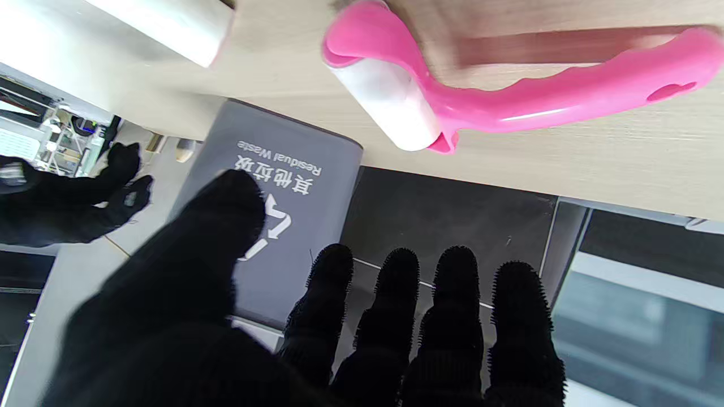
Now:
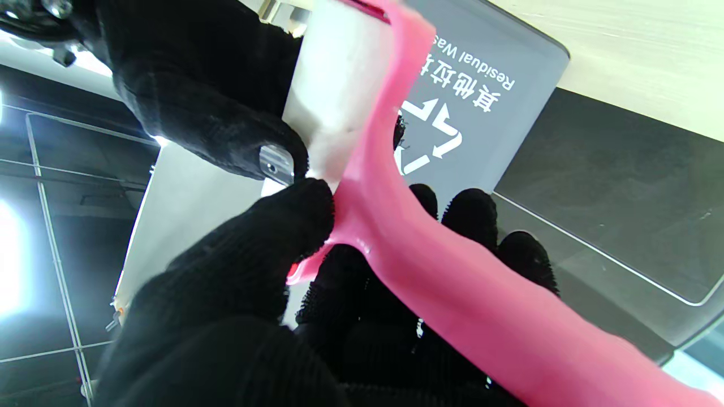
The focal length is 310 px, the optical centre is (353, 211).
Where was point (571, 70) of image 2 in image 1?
[369, 154]
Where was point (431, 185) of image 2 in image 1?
[273, 263]
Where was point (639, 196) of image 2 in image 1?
[462, 237]
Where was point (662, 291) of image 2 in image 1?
hidden
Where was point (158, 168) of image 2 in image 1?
[35, 316]
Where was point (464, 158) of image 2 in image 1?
[298, 235]
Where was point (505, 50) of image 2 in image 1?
[308, 147]
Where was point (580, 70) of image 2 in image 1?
[376, 154]
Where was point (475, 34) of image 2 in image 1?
[282, 139]
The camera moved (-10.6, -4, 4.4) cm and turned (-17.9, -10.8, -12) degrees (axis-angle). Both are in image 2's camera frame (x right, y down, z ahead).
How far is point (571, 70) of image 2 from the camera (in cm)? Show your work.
Same point in image 1: (369, 154)
Lens distortion: small
Corrected for the turn = (369, 154) rotated by (17.9, 10.8, 12) degrees = (459, 53)
Shift in x = 459 - 571 = -112 px
Pixels from centre = 459 - 353 = 106 px
Depth = (focal length · move right - pixels from centre · move ahead) / shift = (310 · (-10.6) - 106 · 4.4) / (-112) = (-3286 - 466.4) / (-112) = -3752.4 / (-112) = 33.5 cm
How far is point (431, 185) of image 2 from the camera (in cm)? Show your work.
Same point in image 1: (273, 263)
Lens distortion: small
Corrected for the turn = (273, 263) rotated by (17.9, 10.8, 12) degrees = (334, 154)
Shift in x = 334 - 431 = -97 px
Pixels from centre = 334 - 353 = -19 px
Depth = (focal length · move right - pixels from centre · move ahead) / shift = (310 · (-10.6) - (-19) · 4.4) / (-97) = (-3286 - (-83.6)) / (-97) = -3202.4 / (-97) = 33.0 cm
